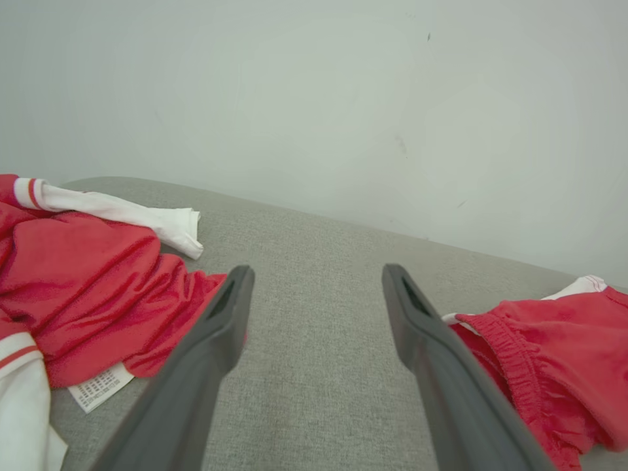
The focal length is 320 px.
Question: checking depth order, the point at [243, 21] or the point at [44, 343] nearer the camera?
Answer: The point at [44, 343]

Question: Check whether the point at [412, 150] lies at a greater depth than the point at [18, 350]. Return a boolean.
Answer: True

Question: From this vantage point, how far off is the point at [376, 341]?
Answer: 0.250 m

Question: Check whether the distance from the camera to the point at [341, 316] is below 0.1 m. Return a boolean.
Answer: False

Question: For this image, determine the depth of the point at [366, 112].
Answer: 0.532 m

Question: Distance from the point at [366, 112] to the point at [412, 150]?
Answer: 0.109 m

